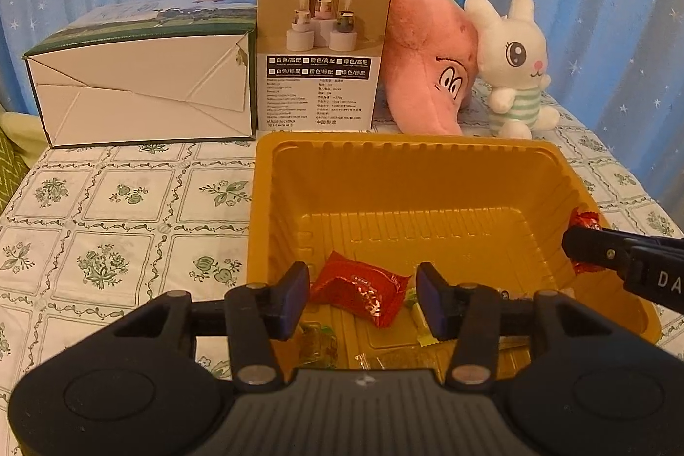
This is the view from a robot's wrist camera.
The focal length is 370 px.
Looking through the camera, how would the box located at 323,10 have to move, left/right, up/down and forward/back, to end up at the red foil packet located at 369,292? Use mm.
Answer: right: 44, down: 239 and back: 105
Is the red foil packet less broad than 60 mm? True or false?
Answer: True
